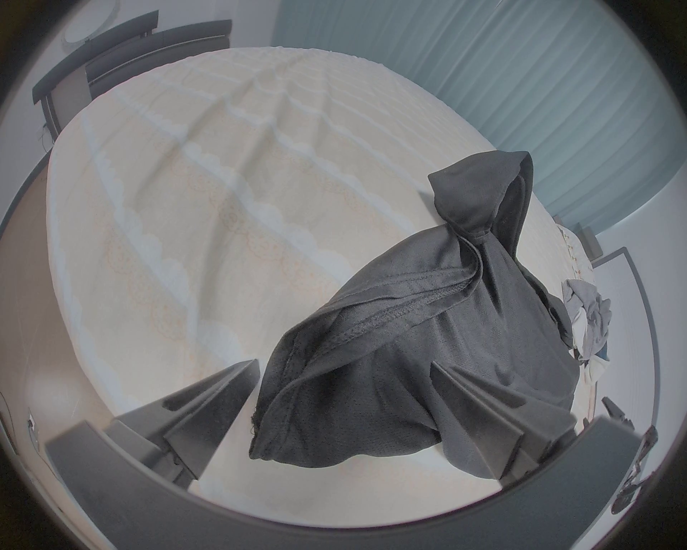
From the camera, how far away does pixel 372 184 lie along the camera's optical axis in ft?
0.52

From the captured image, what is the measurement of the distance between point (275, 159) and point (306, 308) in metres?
0.12

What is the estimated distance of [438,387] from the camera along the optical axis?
7.9 centimetres

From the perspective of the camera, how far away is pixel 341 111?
206 mm

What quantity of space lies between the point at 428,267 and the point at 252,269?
0.398 ft

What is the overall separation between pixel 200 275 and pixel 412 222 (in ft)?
0.54

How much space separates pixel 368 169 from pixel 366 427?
0.671 ft

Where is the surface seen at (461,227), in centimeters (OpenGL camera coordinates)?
(11.8, 4.6, -16.1)

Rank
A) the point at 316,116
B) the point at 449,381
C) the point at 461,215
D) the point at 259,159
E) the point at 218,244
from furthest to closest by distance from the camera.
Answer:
the point at 316,116
the point at 461,215
the point at 259,159
the point at 218,244
the point at 449,381

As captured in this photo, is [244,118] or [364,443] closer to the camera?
[364,443]

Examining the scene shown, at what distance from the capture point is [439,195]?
16.7 cm

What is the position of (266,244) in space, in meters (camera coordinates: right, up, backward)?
(-0.046, 0.019, -0.108)

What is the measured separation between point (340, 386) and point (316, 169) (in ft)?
0.53

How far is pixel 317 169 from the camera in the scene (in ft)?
0.47

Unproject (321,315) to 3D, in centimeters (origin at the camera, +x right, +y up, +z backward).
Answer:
(-1.1, -2.1, -9.4)

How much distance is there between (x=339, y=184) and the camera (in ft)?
0.48

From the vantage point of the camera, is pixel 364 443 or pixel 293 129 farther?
pixel 293 129

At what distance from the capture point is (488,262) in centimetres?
15.3

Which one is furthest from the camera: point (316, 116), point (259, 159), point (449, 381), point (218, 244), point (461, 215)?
point (316, 116)

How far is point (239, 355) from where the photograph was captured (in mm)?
82

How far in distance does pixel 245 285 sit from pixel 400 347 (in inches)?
3.82

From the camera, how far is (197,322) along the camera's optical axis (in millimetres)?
80

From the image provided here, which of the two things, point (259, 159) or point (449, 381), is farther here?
point (259, 159)
